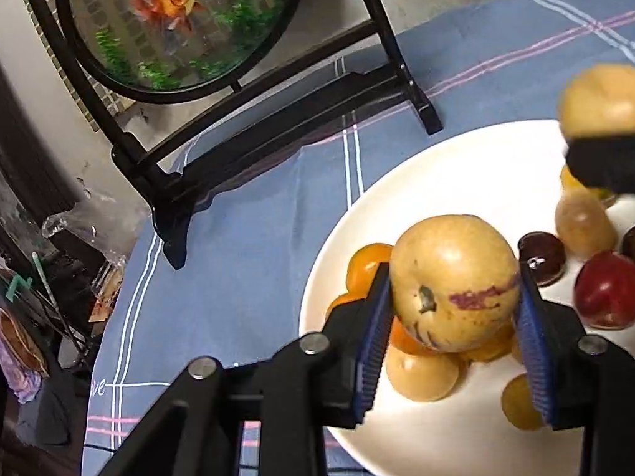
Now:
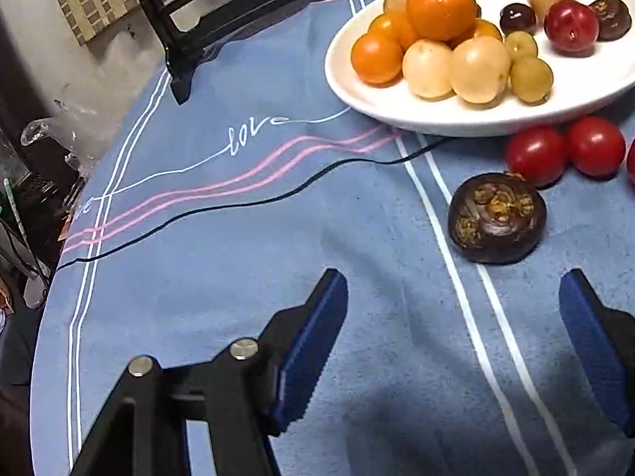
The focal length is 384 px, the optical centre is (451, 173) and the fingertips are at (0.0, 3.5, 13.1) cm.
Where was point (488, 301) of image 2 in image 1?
out of view
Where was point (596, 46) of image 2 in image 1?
out of view
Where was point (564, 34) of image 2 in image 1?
[598, 315]
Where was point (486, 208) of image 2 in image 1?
out of view
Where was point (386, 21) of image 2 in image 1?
[370, 261]
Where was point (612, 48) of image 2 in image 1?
out of view
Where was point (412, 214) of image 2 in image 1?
out of view
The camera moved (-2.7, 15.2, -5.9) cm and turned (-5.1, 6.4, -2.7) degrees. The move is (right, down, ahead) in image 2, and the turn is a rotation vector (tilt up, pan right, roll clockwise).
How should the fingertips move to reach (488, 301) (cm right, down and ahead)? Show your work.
Same point in image 1: out of view, so can't triangulate
Depth ≈ 16.1 cm
Right of the camera ≈ 1.6 cm
Down from the camera ≈ 5.6 cm
From the fingertips = (right, down, depth) - fingertips = (1.6, 5.6, 16.1) - (0.0, 3.5, 13.1) = (1.6, 2.1, 3.0) cm
Between the fingers? no
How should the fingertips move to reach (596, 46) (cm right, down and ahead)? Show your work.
Same point in image 1: out of view, so can't triangulate
Depth ≈ 26.0 cm
Right of the camera ≈ 10.7 cm
Down from the camera ≈ -9.5 cm
From the fingertips = (right, down, depth) - fingertips = (10.7, -9.5, 26.0) - (0.0, 3.5, 13.1) = (10.7, -13.0, 12.9) cm
Between the fingers? no
